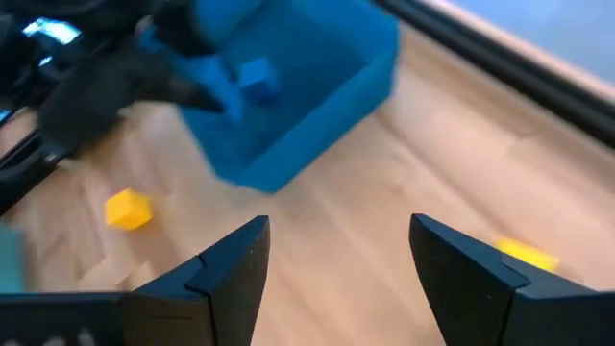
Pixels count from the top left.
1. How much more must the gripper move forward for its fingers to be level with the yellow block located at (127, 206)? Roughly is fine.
I'd say 19 cm.
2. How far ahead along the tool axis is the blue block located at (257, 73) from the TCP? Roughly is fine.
Approx. 24 cm.
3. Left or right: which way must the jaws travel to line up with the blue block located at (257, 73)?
Left!
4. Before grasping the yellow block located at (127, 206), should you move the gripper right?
No.
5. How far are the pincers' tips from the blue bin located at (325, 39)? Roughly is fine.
Distance is 29 cm.
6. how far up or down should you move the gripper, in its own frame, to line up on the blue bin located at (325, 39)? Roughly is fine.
The up/down move of the end effector in its own frame that lines it up with the blue bin located at (325, 39) is 7 cm up.
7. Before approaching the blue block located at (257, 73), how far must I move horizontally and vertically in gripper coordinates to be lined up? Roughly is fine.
It's 7 cm left and 4 cm up in the gripper's frame.
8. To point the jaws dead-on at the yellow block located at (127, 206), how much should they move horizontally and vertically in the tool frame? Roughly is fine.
Shift 20 cm left and 9 cm down.
